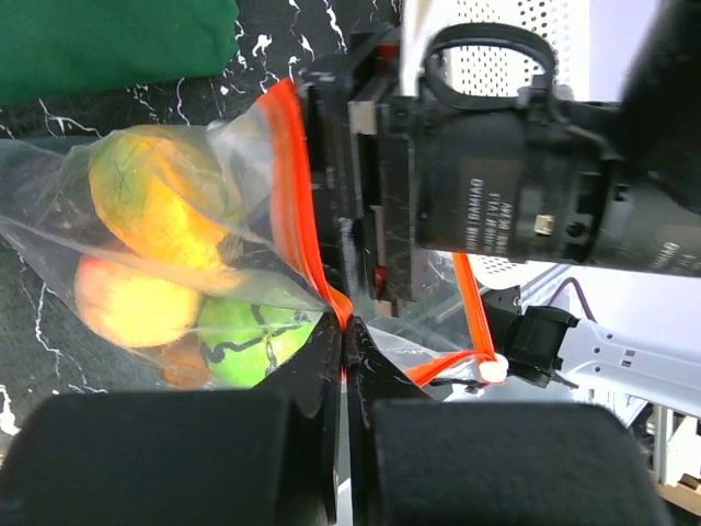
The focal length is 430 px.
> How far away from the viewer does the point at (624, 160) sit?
About 12.3 cm
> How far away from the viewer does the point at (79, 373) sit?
About 30.8 cm
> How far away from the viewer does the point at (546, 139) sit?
About 13.2 cm
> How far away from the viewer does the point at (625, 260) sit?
About 13.7 cm
